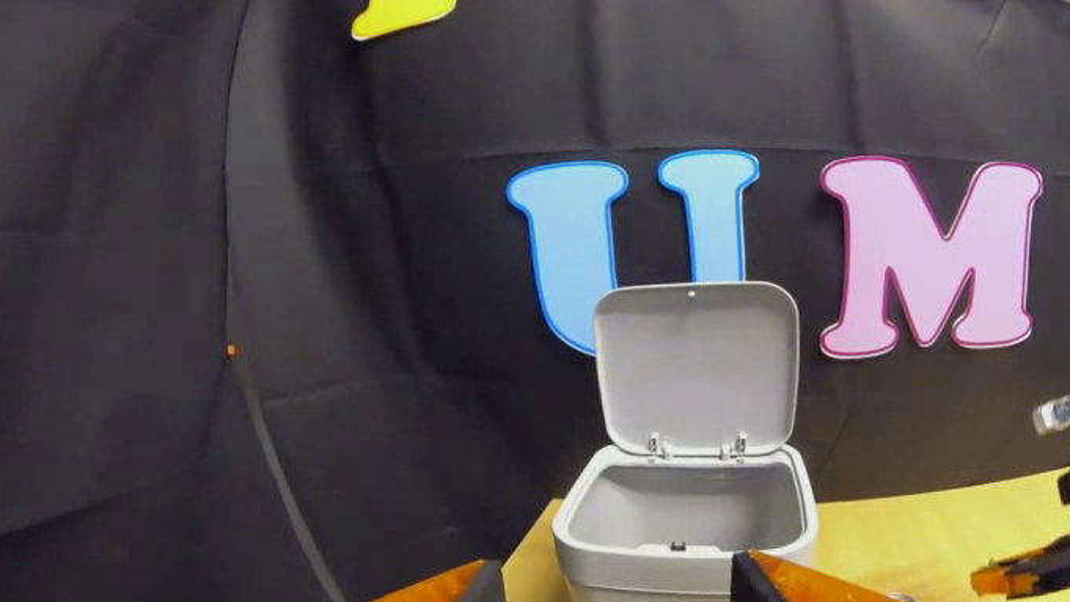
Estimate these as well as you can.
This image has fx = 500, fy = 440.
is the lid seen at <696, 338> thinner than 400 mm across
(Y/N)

Y

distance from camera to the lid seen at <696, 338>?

46.5 cm

